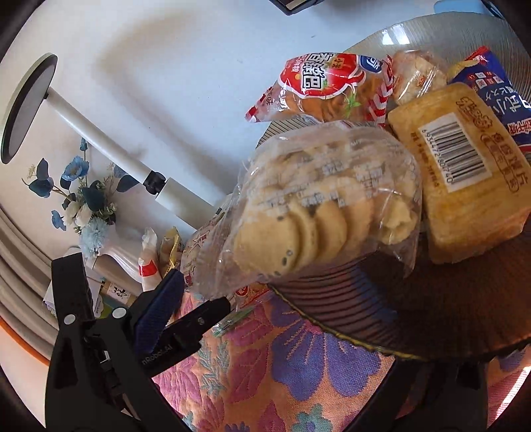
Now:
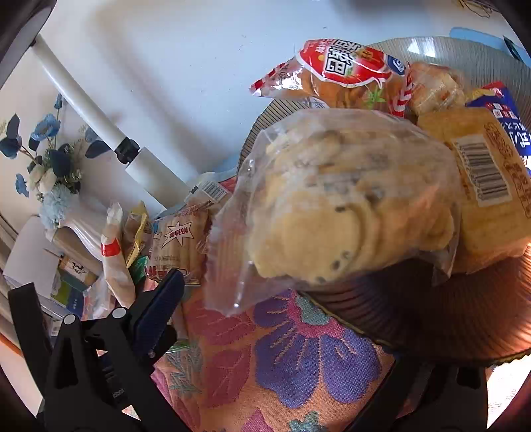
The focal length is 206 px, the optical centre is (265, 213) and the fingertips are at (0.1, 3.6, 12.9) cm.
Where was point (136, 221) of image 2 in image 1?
[170, 243]
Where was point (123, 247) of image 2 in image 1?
[160, 267]
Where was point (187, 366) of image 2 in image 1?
[216, 367]
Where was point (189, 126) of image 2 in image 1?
[207, 154]
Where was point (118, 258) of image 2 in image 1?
[155, 277]
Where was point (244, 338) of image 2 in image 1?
[263, 338]
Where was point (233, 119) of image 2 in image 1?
[248, 141]
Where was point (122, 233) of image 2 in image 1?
[158, 255]
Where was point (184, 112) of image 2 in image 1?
[200, 142]
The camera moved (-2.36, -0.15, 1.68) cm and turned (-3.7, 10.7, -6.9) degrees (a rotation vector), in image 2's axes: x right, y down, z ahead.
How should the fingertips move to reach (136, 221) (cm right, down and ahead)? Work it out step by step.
In image 1: (170, 243)
Lens distortion: too large to triangulate
Estimated depth ~ 20.6 cm
Right of the camera ~ -15.0 cm
Down from the camera ~ 0.9 cm
From the fingertips = (right, down, depth) - fingertips = (-15.0, 0.9, 20.6) - (0.1, 3.6, 12.9) = (-15.1, -2.7, 7.7) cm
Is that point where the fingertips would close? no
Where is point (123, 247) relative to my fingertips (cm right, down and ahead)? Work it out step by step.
In image 1: (160, 267)
Lens distortion: too large to triangulate
Estimated depth ~ 19.4 cm
Right of the camera ~ -16.3 cm
Down from the camera ~ 4.0 cm
From the fingertips = (right, down, depth) - fingertips = (-16.3, 4.0, 19.4) - (0.1, 3.6, 12.9) = (-16.4, 0.4, 6.5) cm
Is that point where the fingertips would close? no
